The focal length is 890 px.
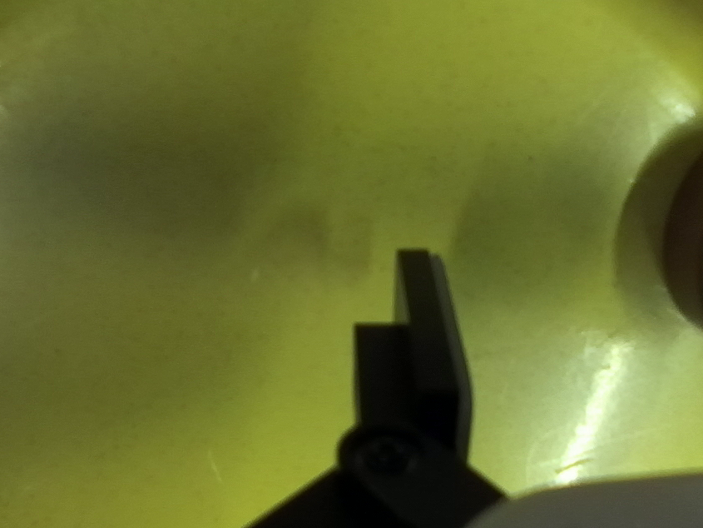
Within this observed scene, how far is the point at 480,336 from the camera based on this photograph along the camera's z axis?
18.3cm

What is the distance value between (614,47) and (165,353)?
0.350ft

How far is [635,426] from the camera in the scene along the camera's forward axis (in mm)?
189

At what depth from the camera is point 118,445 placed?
0.615 ft

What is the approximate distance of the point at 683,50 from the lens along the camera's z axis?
0.167 meters

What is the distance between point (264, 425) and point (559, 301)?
0.218 feet

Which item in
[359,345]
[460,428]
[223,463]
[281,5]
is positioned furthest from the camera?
[223,463]

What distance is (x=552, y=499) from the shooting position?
7.7 centimetres

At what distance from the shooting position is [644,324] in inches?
7.19

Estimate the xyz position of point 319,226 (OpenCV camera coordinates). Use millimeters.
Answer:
(-7, -7, 176)

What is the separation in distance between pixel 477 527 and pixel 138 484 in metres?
0.130

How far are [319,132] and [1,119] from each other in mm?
61

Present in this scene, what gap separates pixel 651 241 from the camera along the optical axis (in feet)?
0.582

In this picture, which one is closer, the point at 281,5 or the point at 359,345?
the point at 359,345

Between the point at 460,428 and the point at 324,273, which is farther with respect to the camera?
the point at 324,273

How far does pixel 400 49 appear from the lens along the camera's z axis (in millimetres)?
168

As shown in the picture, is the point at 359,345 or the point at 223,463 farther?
the point at 223,463

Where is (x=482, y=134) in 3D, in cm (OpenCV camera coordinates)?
(2.5, -2.5, 17.2)

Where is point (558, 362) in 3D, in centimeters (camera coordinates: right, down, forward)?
(4.3, 2.1, 18.5)

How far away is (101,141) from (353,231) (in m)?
0.052

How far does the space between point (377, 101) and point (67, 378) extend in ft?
0.281

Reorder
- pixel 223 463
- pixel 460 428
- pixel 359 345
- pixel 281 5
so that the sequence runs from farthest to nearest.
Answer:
pixel 223 463
pixel 281 5
pixel 359 345
pixel 460 428

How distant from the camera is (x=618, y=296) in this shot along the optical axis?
181 millimetres
